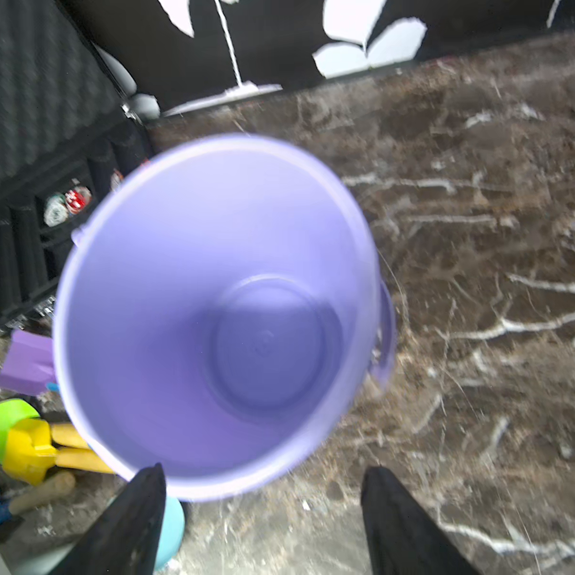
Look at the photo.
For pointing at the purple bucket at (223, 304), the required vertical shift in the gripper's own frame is down.
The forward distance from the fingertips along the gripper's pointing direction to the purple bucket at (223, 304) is 271 mm.
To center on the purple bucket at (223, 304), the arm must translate left.
